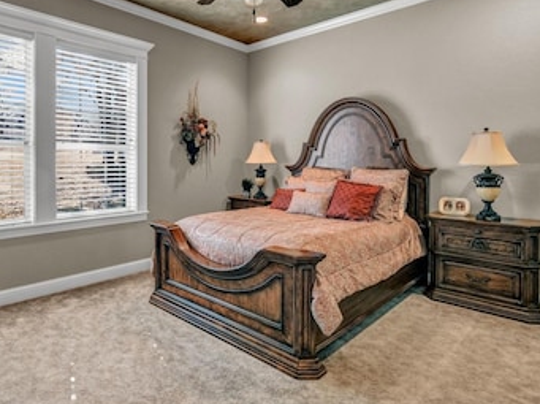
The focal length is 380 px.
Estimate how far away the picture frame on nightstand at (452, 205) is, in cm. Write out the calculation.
Edge pixels: (437, 205), (470, 207)
Actual size ≈ 30.5 cm
Size in pixels = √((470 − 437)² + (207 − 205)²) = 33 px
Distance from the camera = focal length × actual size / size in pixels = 380 × 30.5 / 33 = 351.2 cm
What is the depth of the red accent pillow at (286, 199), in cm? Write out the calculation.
Edge pixels: (270, 206), (304, 190)
Actual size ≈ 40.4 cm
Size in pixels = √((304 − 270)² + (206 − 190)²) = 38 px
Distance from the camera = focal length × actual size / size in pixels = 380 × 40.4 / 38 = 404.0 cm
